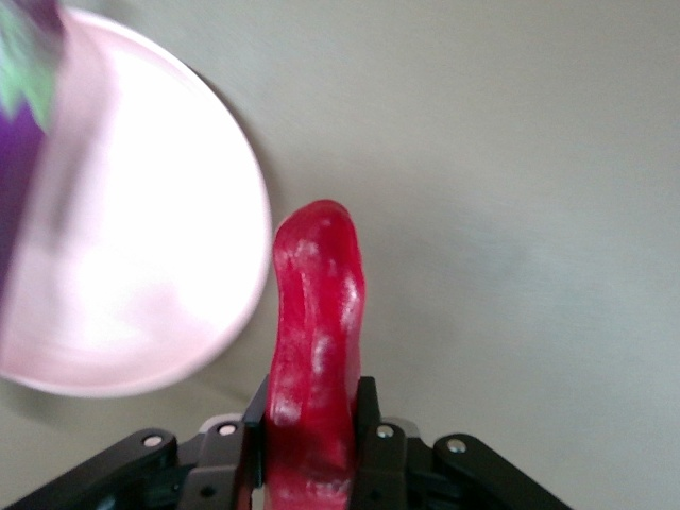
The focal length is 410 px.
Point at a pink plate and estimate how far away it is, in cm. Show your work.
Position in the image: (149, 233)
Opposite edges: (93, 396), (184, 65)
Span in the image = √((184 - 93)² + (396 - 65)²) = 343 px
True span ≈ 18.7 cm
Distance = focal length × true span / span in the image = 410 × 18.7 / 343 = 22.4 cm
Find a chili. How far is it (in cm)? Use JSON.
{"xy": [317, 330], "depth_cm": 11.8}
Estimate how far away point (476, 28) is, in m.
0.22
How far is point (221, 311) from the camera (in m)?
0.23
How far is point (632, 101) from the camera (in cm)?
23.9
